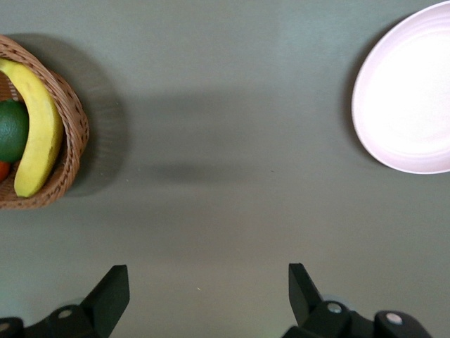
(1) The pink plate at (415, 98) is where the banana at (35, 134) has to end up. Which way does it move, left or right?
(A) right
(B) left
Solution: (A) right
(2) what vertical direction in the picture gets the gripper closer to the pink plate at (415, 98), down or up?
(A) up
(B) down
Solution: (A) up
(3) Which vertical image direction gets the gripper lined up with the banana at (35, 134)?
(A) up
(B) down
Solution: (A) up
